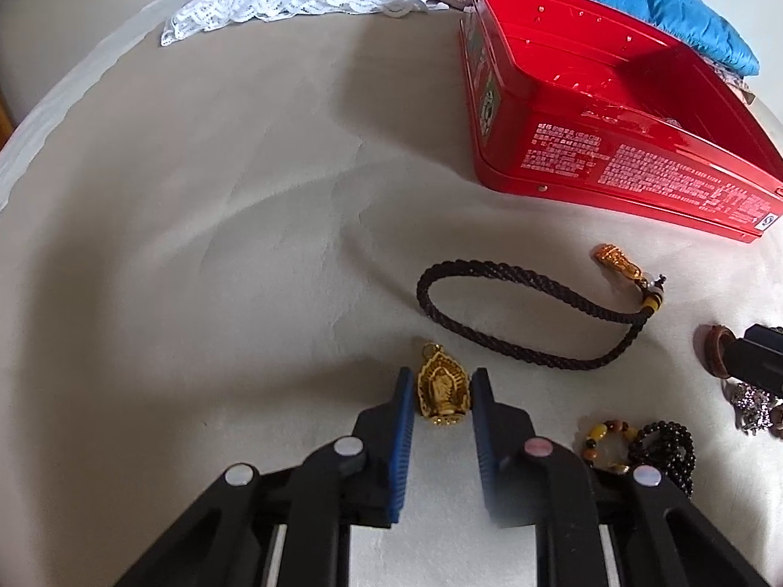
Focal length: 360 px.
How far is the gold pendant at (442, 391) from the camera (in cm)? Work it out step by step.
Physical size ≈ 2.9 cm
Edges: (440, 345), (444, 424)
Size in the image = √((444 − 440)² + (424 − 345)²) = 79 px
Distance from the camera = focal length × physical size / size in the image = 360 × 2.9 / 79 = 13.2 cm
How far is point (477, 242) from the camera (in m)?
0.160
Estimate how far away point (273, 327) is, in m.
0.128
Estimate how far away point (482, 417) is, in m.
0.098
